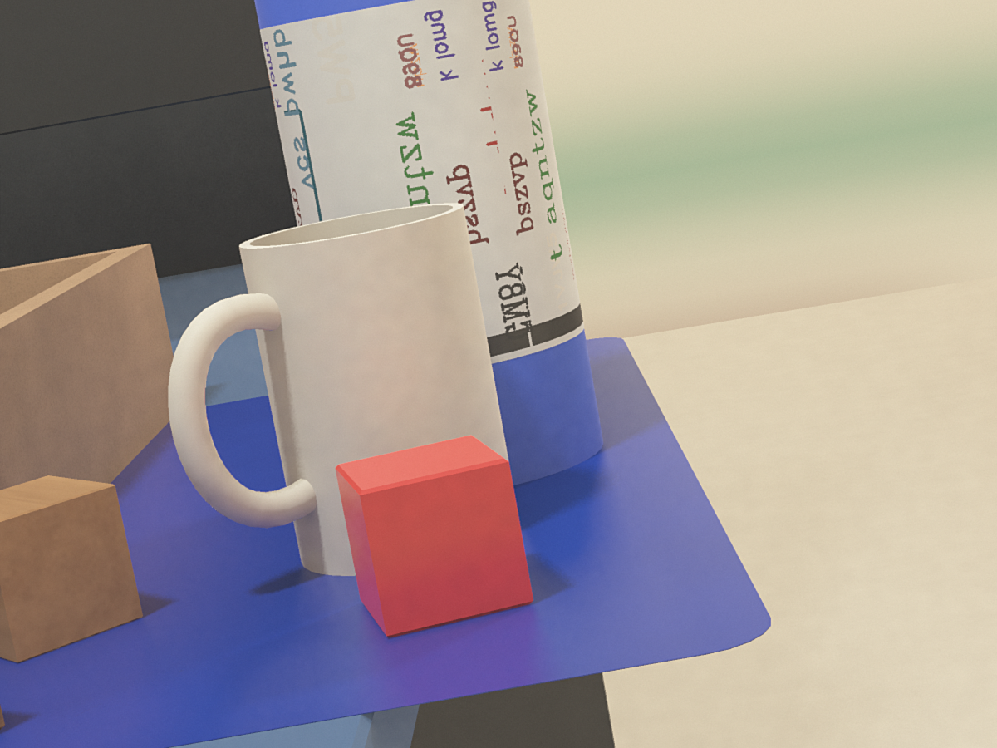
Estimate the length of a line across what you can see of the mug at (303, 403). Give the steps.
Actual span ≈ 9.4 cm
Edges: (171, 427), (492, 370)
Span in the image = √((492 − 171)² + (427 − 370)²) = 326 px
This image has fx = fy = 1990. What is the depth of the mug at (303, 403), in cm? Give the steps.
Distance from the camera = focal length × actual span / span in the image = 1990 × 9.4 / 326 = 57.4 cm
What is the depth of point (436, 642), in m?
0.49
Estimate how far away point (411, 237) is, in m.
0.55
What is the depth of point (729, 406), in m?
4.06
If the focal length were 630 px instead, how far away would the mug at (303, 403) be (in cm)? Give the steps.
Distance from the camera = focal length × actual span / span in the image = 630 × 9.4 / 326 = 18.2 cm
